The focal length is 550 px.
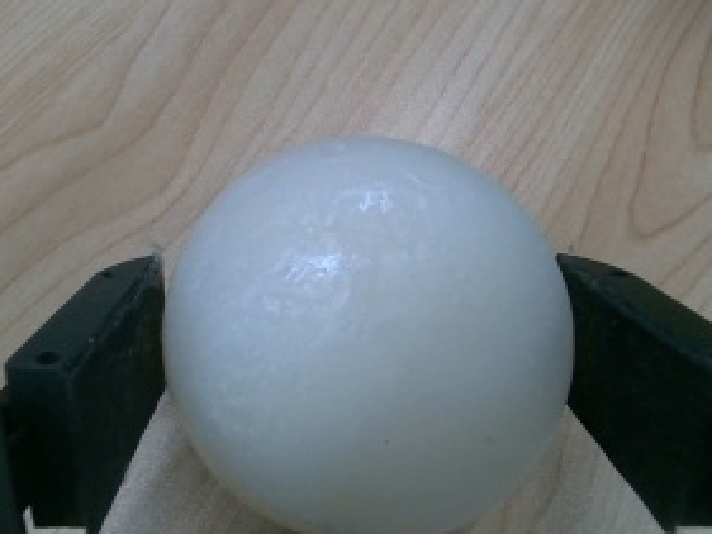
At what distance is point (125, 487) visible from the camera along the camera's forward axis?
0.347 ft

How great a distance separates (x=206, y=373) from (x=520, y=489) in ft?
0.234

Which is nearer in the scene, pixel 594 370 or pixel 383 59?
pixel 594 370

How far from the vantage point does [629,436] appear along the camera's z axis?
0.081 meters

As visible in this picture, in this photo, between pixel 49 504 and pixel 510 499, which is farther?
pixel 510 499

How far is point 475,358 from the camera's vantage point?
71mm

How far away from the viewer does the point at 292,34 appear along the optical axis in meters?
0.137

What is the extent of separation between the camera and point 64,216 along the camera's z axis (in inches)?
4.75

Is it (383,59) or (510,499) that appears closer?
(510,499)

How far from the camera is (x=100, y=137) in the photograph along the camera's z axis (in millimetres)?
127

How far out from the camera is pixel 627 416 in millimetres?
81

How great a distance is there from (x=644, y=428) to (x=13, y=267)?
4.88 inches

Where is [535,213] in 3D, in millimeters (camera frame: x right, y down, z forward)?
(40, -12, 127)

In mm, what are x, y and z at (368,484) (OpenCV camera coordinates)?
(1, 27, 68)

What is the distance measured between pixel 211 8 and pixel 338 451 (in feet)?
0.394

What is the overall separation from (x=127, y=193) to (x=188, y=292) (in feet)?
0.196

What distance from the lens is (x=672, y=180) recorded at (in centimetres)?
13.1
